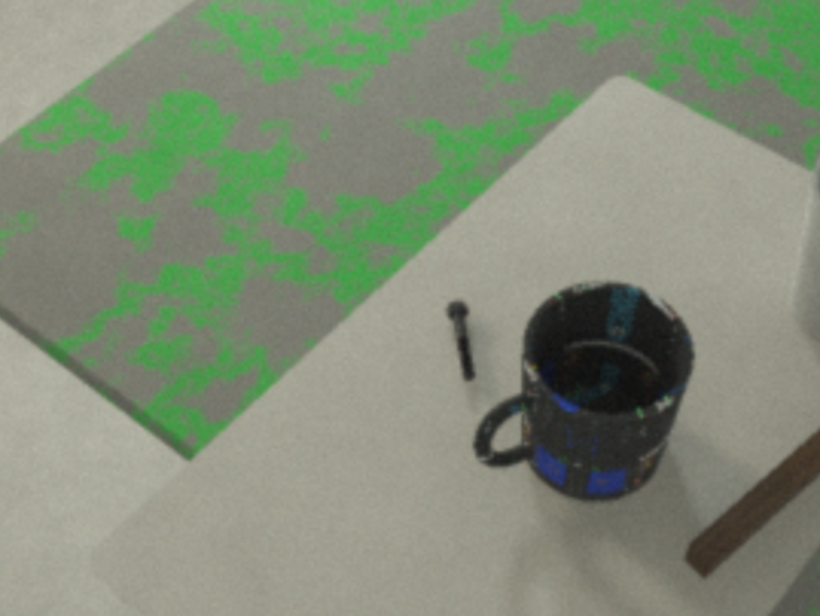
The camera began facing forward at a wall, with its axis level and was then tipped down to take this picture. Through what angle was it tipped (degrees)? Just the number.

53

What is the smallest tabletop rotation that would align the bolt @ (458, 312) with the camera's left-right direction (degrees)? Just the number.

83

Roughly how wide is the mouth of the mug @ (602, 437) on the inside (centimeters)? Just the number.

8

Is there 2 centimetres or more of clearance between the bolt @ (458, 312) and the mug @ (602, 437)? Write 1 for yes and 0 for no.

1

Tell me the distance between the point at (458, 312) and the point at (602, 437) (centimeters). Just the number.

16

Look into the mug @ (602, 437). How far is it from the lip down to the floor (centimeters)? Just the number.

9

